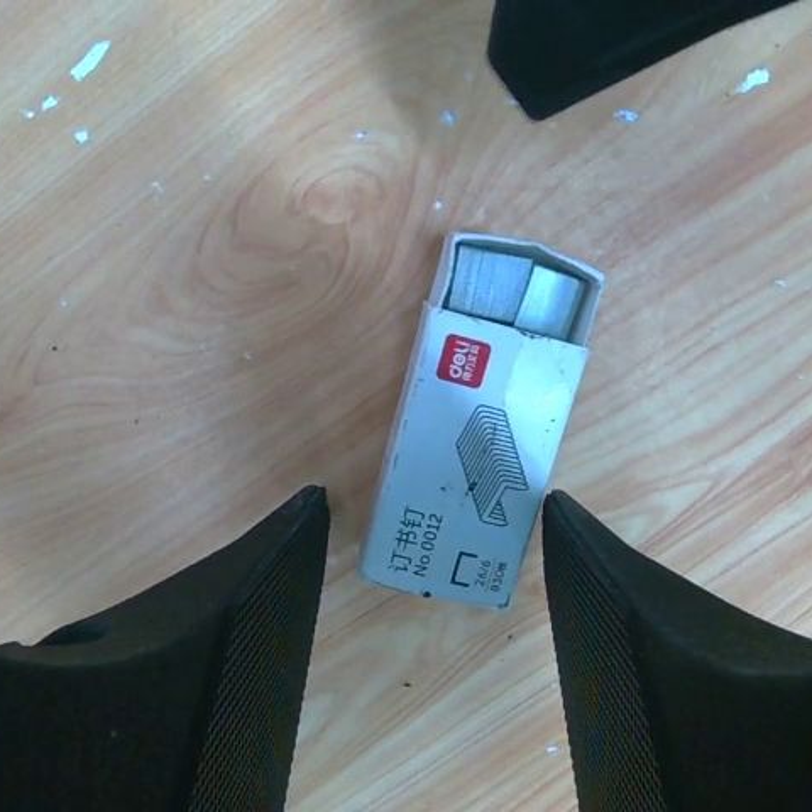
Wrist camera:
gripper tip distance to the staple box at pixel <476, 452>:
20 mm
